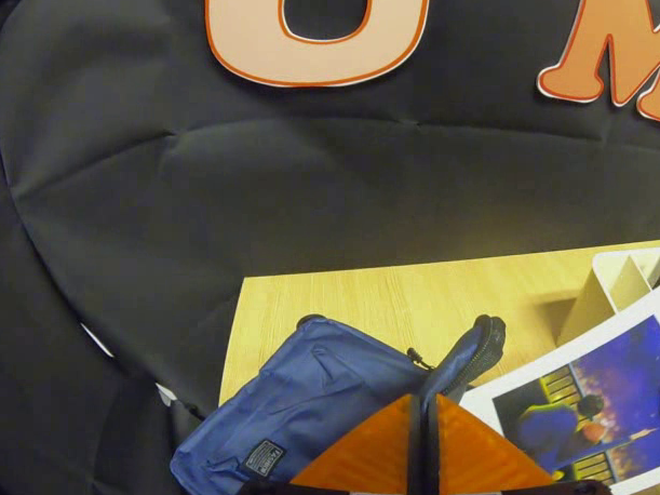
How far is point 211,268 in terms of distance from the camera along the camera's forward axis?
0.65 m

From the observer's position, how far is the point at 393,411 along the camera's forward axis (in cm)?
11.5

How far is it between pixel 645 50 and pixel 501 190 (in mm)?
394

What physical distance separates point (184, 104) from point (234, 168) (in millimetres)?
142

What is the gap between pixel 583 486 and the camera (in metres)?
0.05

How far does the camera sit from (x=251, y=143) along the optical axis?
483mm

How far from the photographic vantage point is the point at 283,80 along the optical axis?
408 millimetres

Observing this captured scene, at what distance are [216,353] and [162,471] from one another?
0.34 metres

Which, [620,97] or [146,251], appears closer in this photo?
[620,97]

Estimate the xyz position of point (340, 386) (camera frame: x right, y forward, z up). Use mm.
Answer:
(6, 374, -182)

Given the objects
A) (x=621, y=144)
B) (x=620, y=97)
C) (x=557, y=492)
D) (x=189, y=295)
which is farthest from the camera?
(x=189, y=295)

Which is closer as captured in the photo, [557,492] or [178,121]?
[557,492]

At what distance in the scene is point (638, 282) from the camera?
0.35 meters

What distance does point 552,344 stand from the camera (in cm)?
47.6

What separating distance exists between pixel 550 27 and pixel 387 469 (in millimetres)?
527

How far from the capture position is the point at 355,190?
55.3 cm

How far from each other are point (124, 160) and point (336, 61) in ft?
1.17

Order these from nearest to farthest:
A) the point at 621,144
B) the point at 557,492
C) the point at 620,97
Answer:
the point at 557,492 → the point at 620,97 → the point at 621,144

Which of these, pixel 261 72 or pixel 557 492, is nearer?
pixel 557 492

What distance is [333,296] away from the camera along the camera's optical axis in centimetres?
65.0

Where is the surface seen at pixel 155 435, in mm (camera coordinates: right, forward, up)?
(-386, 539, -410)

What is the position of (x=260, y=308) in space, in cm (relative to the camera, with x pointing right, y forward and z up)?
(-13.6, 64.4, -12.9)

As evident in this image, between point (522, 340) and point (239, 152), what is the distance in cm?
57.3
